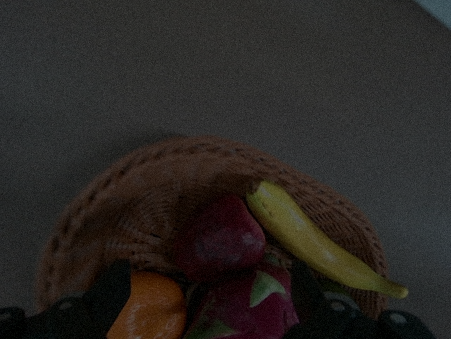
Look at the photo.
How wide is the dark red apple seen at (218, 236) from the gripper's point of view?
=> 7.5 centimetres
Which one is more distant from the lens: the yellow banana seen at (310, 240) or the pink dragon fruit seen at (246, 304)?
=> The yellow banana
